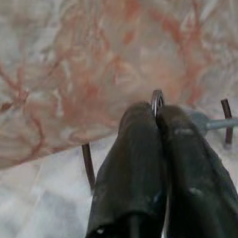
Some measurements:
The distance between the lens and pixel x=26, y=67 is 16 inches.
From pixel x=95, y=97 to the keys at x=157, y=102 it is 16 inches.
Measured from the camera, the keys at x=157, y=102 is 4 inches away.
